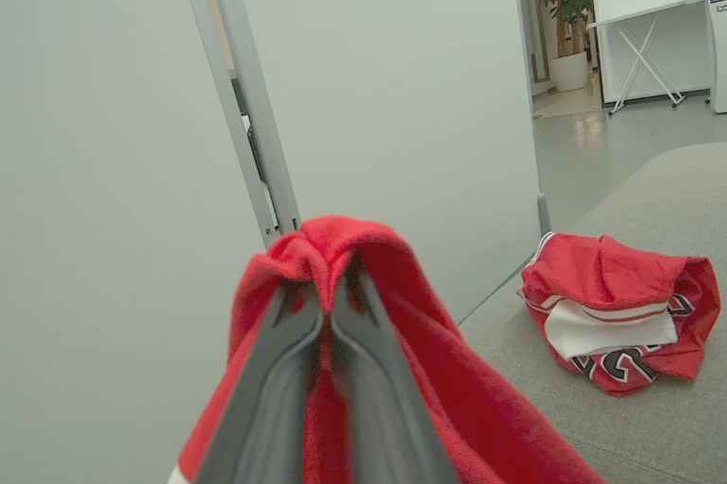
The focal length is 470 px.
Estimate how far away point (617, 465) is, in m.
0.391
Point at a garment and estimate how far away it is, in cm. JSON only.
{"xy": [623, 302], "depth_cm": 39.3}
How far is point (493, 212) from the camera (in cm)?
121.4
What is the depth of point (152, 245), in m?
0.622
